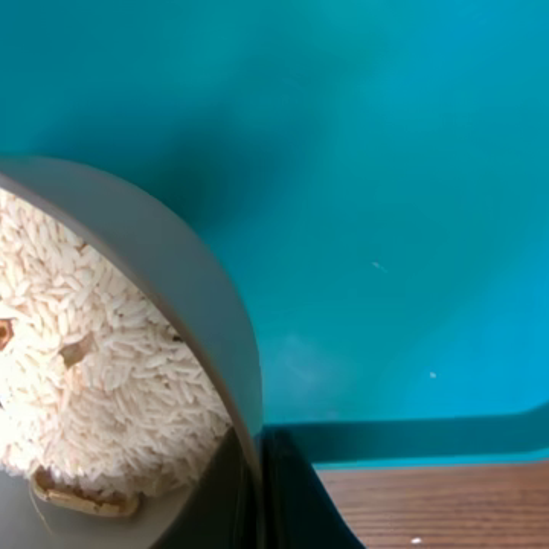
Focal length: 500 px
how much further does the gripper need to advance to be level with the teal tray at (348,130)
Approx. 12 centimeters.
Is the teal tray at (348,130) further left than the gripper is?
No.
